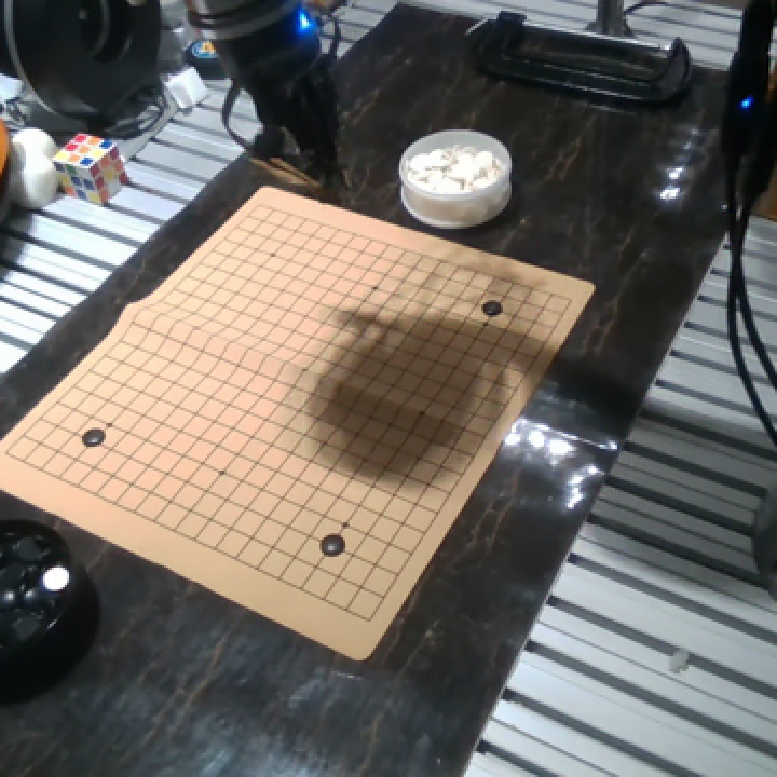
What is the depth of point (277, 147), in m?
0.743
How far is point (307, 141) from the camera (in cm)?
78.0
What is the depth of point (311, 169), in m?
0.789
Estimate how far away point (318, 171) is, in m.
0.802
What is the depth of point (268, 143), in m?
0.744
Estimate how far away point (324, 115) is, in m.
0.793
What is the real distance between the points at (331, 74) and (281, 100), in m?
0.081
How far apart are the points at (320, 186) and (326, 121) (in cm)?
5.2
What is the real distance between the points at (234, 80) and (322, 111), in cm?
8.0
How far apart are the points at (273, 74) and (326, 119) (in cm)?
8.3
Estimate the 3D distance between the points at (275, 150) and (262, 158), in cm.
1.4
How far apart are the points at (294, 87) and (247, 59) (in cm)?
5.5
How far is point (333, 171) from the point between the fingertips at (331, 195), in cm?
2.2
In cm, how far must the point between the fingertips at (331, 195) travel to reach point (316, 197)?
2.3
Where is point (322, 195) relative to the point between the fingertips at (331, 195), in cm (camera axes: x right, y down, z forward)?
-0.4, 0.5, -2.6
